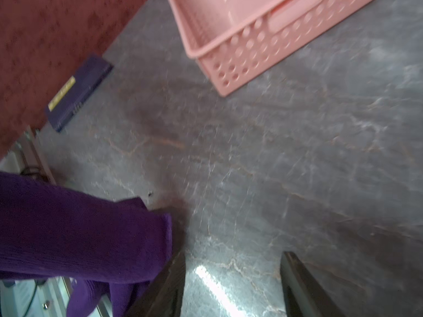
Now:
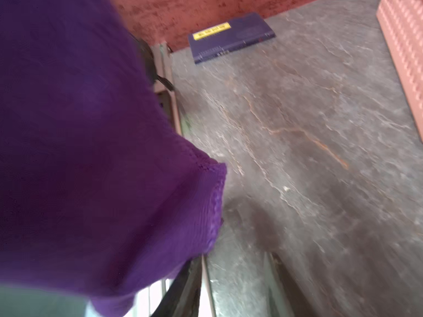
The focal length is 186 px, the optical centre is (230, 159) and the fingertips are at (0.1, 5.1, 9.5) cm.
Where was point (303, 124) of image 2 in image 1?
[149, 132]
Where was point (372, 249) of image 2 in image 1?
[209, 197]
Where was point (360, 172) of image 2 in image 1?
[192, 145]
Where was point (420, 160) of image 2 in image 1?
[224, 110]
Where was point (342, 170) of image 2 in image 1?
[181, 152]
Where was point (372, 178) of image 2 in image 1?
[200, 144]
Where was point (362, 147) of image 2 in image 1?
[190, 123]
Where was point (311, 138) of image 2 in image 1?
[157, 140]
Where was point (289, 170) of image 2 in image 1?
[149, 177]
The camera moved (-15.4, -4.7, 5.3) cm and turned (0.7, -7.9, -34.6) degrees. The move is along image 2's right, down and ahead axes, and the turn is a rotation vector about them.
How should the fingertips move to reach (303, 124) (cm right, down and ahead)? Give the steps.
Match in image 1: (149, 132)
Lens distortion: small
Without the rotation = (149, 132) rotated by (-0.7, 7.9, 34.6) degrees = (204, 103)
Shift in x = 204 − 303 = -99 px
Pixels from centre = 204 − 230 = -26 px
Depth = (focal length × move right − pixels from centre × move ahead) / shift = (186 × (-15.4) − (-26) × 5.3) / (-99) = (-2864.4 − (-137.8)) / (-99) = -2726.6 / (-99) = 27.5 cm
Right of the camera ≈ 10.8 cm
Down from the camera ≈ -4.8 cm
Offset = (right, down, depth) − fingertips = (10.8, -4.8, 27.5) − (0.1, 5.1, 9.5) = (10.7, -9.9, 18.0) cm
Would closing now pinch that exact spot? no
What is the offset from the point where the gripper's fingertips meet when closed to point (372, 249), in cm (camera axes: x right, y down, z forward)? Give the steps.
Match in image 1: (209, 197)
Lens distortion: small
Without the rotation = (209, 197) rotated by (-0.7, 7.9, 34.6) degrees = (215, 188)
Shift in x = 215 − 372 = -157 px
Pixels from centre = 215 − 230 = -15 px
Depth = (focal length × move right − pixels from centre × move ahead) / shift = (186 × (-15.4) − (-15) × 5.3) / (-157) = (-2864.4 − (-79.5)) / (-157) = -2784.9 / (-157) = 17.7 cm
Right of the camera ≈ 13.5 cm
Down from the camera ≈ 8.0 cm
Offset = (right, down, depth) − fingertips = (13.5, 8.0, 17.7) − (0.1, 5.1, 9.5) = (13.4, 2.9, 8.2) cm
Would closing now pinch that exact spot? no
